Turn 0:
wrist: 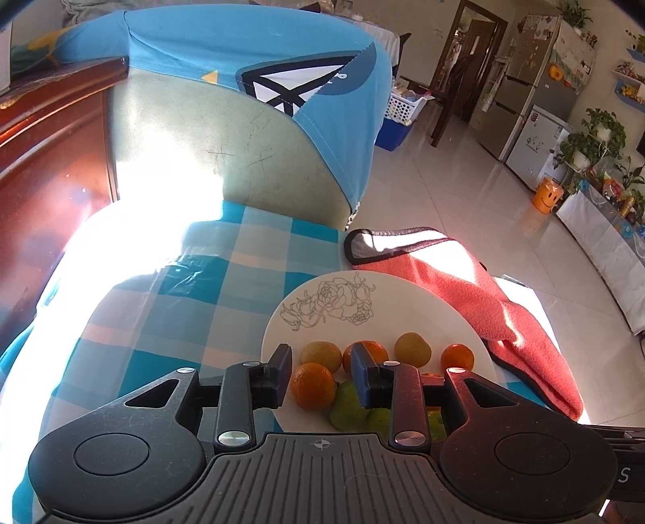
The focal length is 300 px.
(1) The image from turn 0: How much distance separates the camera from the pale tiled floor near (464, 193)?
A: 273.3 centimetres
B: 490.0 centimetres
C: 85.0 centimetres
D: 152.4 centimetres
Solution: D: 152.4 centimetres
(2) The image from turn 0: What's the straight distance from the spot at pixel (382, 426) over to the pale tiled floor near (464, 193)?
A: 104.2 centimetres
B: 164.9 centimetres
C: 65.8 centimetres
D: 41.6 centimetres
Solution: B: 164.9 centimetres
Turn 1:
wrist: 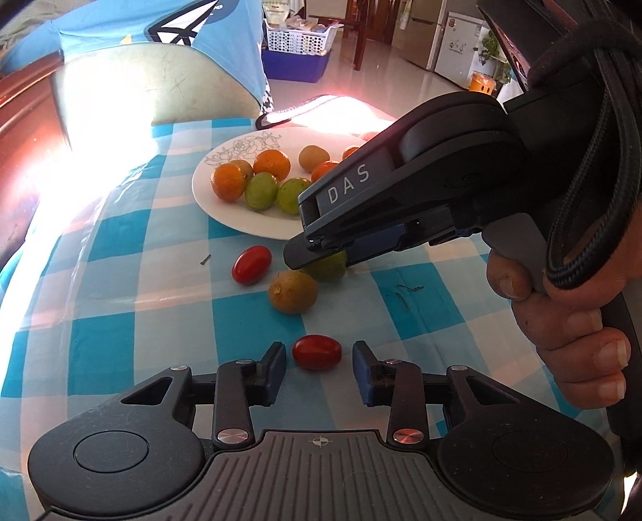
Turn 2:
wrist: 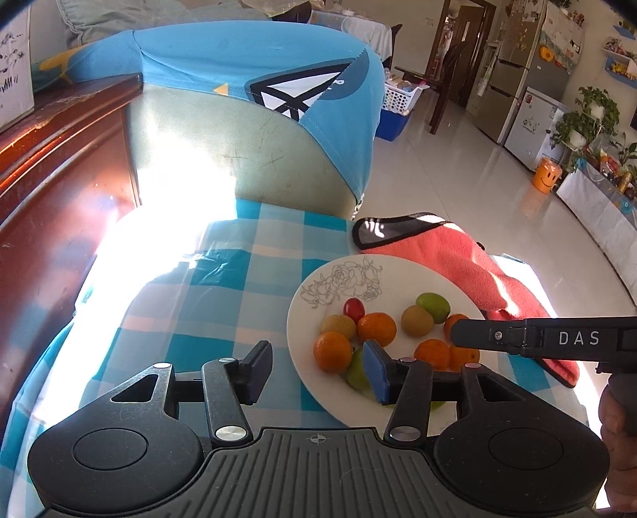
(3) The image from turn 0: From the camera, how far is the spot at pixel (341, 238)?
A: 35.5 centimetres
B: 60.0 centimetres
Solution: A: 35.5 centimetres
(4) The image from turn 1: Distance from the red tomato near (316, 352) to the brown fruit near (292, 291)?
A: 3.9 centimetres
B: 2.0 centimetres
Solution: A: 3.9 centimetres
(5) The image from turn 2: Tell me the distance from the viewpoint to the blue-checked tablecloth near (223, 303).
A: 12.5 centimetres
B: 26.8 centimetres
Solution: B: 26.8 centimetres
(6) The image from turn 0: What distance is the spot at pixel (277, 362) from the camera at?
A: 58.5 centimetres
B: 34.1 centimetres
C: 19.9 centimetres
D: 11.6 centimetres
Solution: D: 11.6 centimetres
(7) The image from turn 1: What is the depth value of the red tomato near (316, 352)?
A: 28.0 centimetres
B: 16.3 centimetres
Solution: B: 16.3 centimetres
